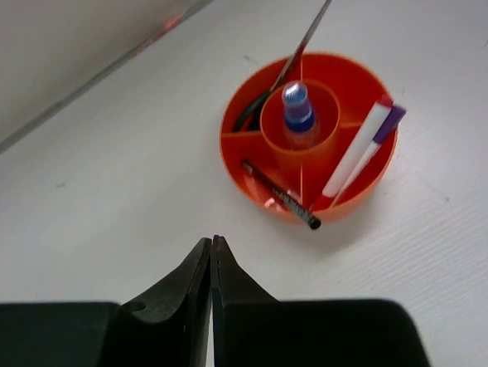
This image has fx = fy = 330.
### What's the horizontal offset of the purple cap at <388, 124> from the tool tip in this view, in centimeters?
right 13.2cm

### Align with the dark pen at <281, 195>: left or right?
right

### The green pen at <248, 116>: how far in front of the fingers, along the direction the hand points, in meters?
0.173m

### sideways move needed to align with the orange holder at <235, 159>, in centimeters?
right 1.7cm

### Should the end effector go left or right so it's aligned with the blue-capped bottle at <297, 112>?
right

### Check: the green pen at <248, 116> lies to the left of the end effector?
nope

